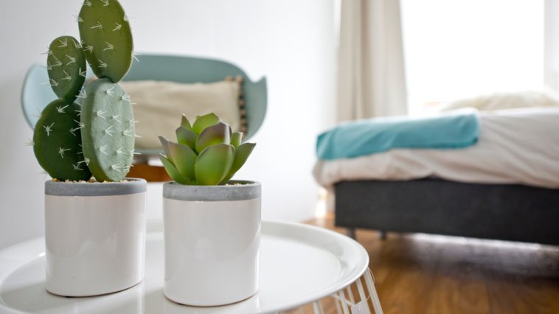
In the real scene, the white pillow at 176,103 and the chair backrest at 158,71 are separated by 12 centimeters, point to point.
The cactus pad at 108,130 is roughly 5 centimeters across.
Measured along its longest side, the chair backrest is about 62 centimeters.
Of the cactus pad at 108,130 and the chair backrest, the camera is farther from the chair backrest.
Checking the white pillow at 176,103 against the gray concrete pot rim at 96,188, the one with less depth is the gray concrete pot rim.
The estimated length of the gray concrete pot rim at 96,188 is 10 centimeters.
